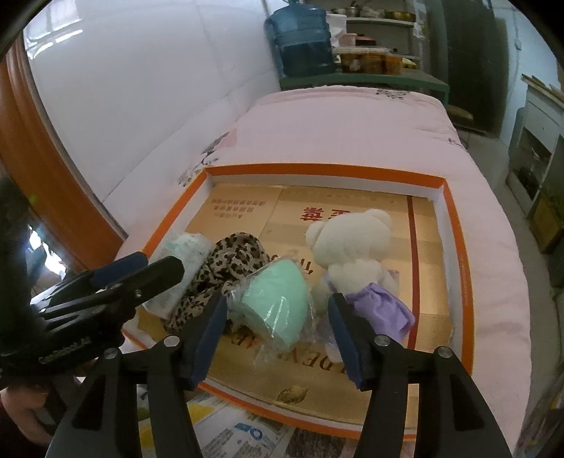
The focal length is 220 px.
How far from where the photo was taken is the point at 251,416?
0.091 meters

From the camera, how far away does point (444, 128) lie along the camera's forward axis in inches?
13.00

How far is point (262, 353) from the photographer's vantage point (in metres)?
0.145

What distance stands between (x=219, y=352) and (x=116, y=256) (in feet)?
0.781

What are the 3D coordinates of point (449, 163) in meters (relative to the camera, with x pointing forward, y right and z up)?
(0.255, 0.253, 0.104)

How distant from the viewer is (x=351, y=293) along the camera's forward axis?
126 millimetres

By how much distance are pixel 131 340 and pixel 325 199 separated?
0.774ft

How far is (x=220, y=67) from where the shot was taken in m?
0.472

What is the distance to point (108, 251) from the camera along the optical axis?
0.258m

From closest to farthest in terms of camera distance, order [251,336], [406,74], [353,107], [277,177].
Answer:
[251,336] < [277,177] < [353,107] < [406,74]

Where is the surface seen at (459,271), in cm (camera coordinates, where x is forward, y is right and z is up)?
(13.2, 14.1, -3.2)

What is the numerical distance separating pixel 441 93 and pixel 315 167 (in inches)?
40.80

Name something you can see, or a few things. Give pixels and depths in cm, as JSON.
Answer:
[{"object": "white teddy", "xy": [351, 241], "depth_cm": 14.1}, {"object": "mint green ball", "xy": [279, 299], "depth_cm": 12.0}]

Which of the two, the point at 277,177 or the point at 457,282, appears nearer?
the point at 457,282

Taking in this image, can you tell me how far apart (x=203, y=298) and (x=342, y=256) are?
10.9 centimetres

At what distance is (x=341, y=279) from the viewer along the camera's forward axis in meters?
0.134

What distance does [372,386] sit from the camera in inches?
2.36

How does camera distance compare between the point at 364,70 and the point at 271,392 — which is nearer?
the point at 271,392
